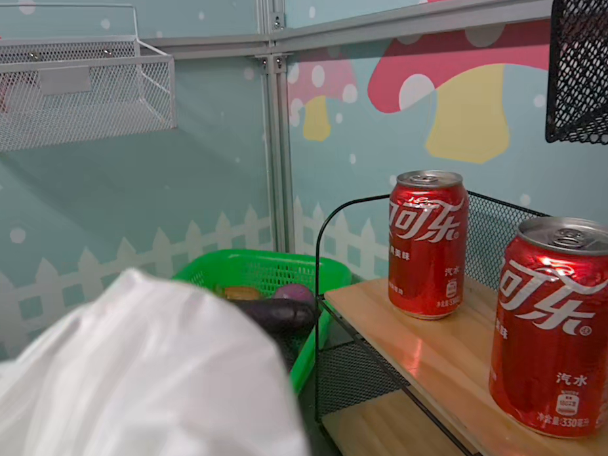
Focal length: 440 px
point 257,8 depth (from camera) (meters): 0.741
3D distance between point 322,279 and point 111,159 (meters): 0.368
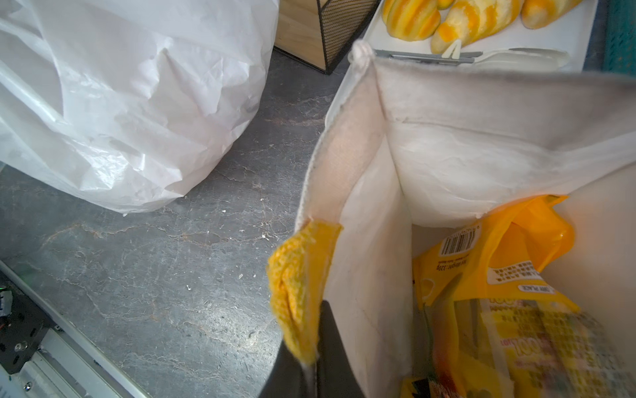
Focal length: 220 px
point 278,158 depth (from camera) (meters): 0.327
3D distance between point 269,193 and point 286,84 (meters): 0.173
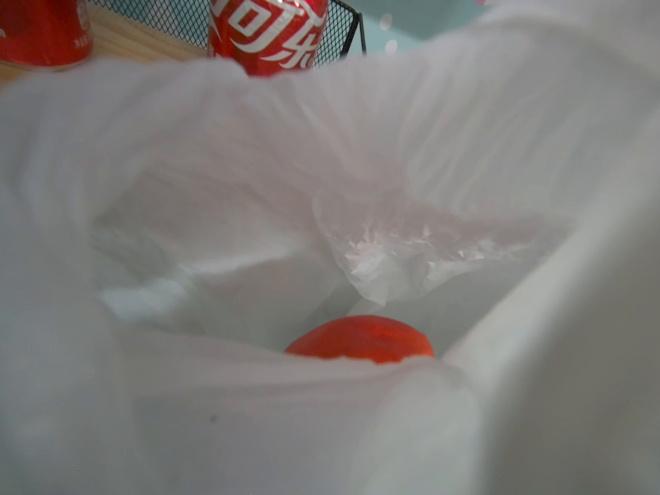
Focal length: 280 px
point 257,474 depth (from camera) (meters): 0.074
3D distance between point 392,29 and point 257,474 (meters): 0.490
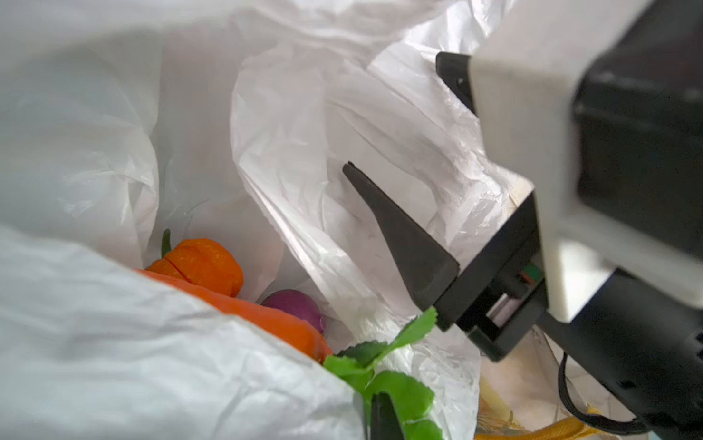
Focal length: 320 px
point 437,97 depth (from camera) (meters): 0.172
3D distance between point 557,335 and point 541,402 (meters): 0.247
